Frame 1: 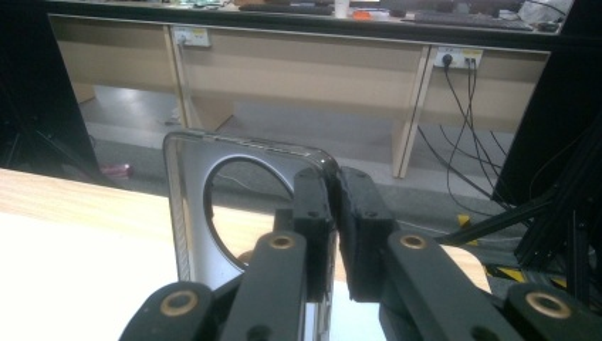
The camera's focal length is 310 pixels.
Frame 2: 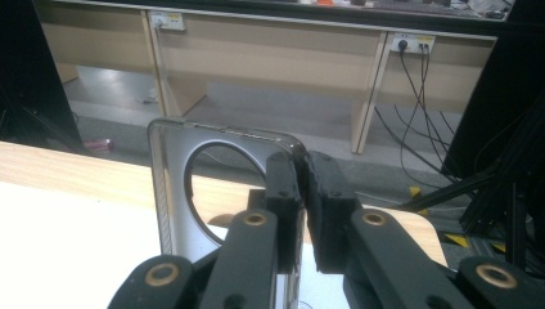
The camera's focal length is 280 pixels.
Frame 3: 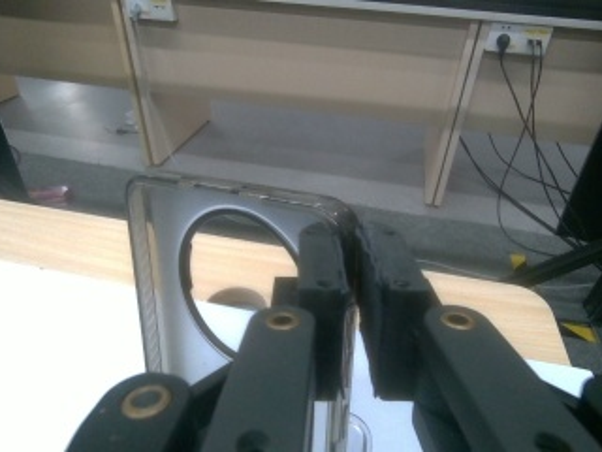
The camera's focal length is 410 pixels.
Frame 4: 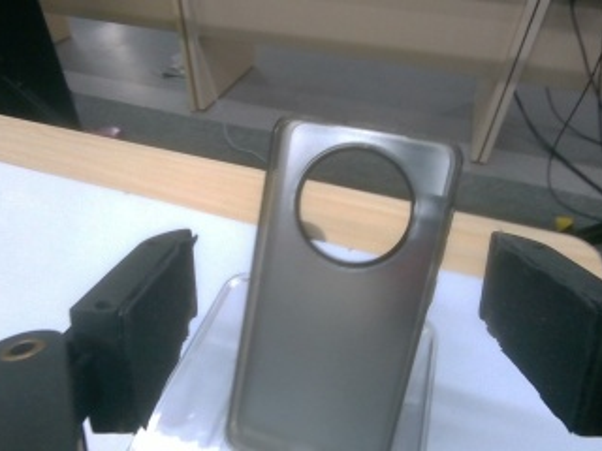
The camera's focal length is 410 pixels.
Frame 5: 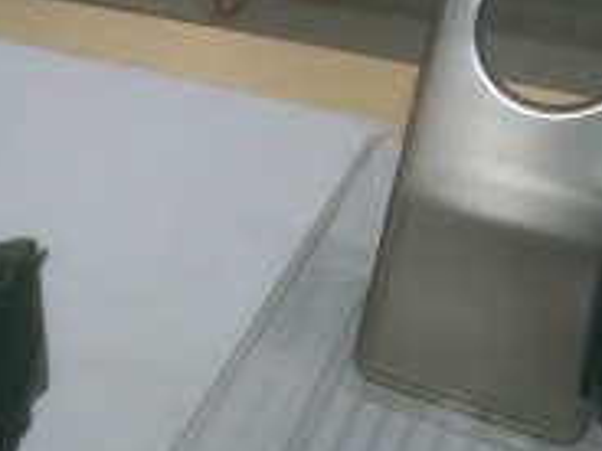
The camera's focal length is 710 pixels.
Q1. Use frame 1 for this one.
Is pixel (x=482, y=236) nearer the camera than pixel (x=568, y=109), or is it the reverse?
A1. The nearer one is pixel (x=568, y=109).

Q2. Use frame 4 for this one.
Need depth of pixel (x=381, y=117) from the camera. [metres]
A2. Somewhere near 1.81 m.

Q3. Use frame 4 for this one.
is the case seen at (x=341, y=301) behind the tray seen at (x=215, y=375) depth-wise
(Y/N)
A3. N.

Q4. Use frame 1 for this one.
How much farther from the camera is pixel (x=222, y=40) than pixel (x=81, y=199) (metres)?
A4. About 1.01 m further away.

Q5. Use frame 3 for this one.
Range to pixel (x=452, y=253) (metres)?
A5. Close to 1.40 m.

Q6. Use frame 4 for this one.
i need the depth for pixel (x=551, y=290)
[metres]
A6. 0.08 m.

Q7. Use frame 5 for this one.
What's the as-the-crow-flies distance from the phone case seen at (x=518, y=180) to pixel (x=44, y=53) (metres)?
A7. Close to 0.33 m.

